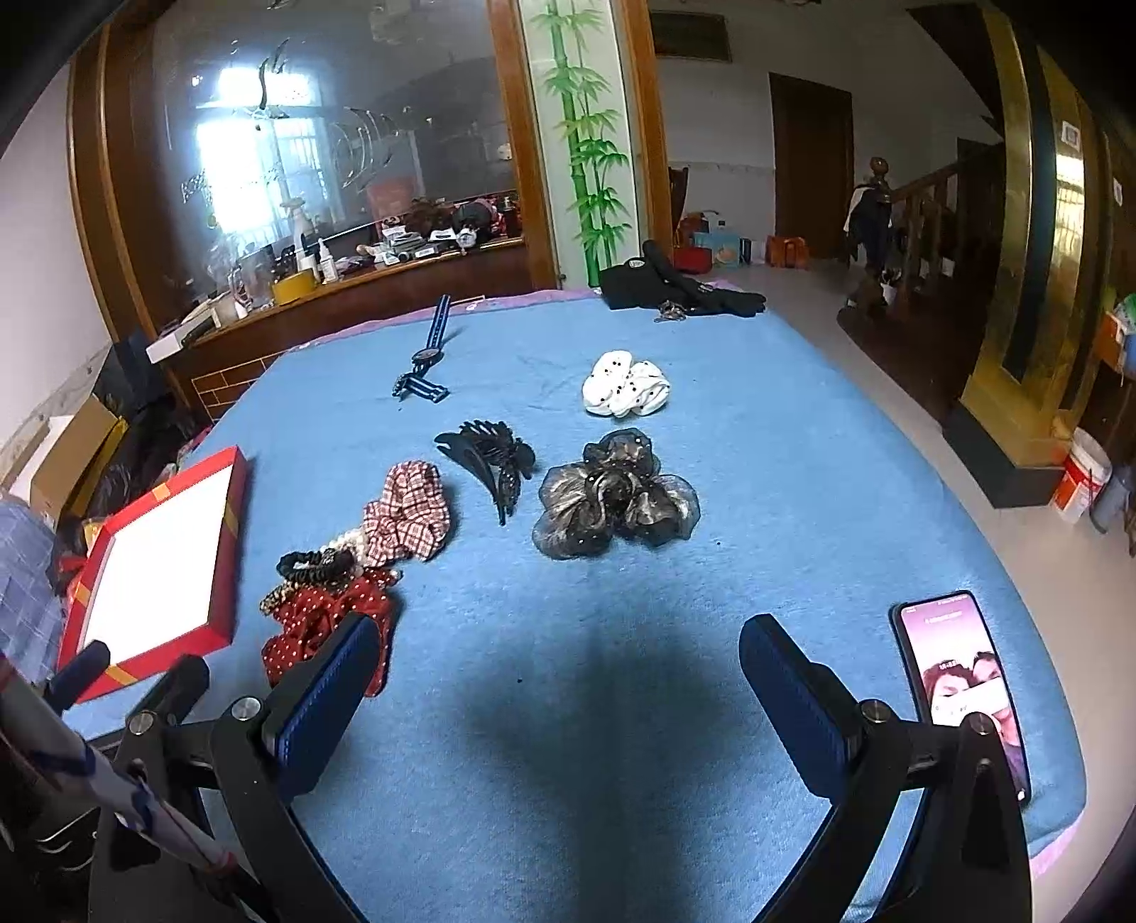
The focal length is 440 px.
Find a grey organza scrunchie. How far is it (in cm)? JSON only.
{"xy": [613, 497], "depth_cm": 26.1}
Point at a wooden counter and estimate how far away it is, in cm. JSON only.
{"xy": [354, 283], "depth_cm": 78.0}
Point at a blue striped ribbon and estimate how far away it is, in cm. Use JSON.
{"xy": [425, 354], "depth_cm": 54.9}
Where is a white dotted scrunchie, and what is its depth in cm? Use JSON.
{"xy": [625, 383], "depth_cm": 38.2}
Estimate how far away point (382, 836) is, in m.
0.156
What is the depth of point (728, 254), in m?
3.381
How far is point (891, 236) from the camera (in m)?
1.717
